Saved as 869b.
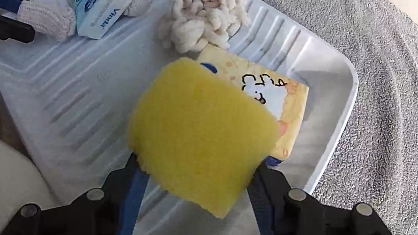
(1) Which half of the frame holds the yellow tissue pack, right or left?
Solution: Right
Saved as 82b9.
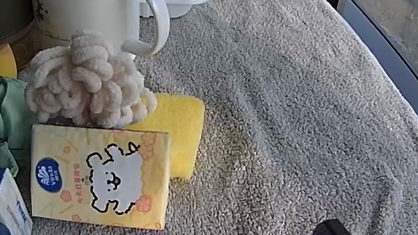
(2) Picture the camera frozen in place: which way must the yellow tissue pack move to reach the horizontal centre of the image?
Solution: Right
